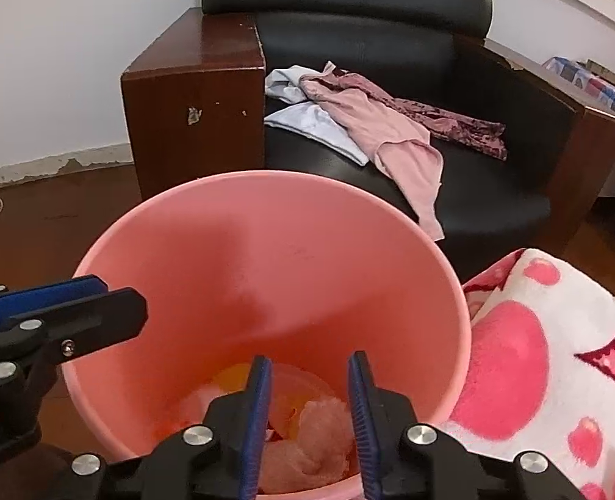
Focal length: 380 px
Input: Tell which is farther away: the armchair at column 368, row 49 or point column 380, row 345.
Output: armchair at column 368, row 49
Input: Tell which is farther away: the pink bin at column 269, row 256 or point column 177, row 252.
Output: pink bin at column 269, row 256
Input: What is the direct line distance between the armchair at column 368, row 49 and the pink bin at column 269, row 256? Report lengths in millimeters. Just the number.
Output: 755
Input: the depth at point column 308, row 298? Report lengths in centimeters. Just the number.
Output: 33.5
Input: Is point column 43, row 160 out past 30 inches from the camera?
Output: Yes
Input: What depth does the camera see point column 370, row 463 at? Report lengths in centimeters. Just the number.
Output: 7.2
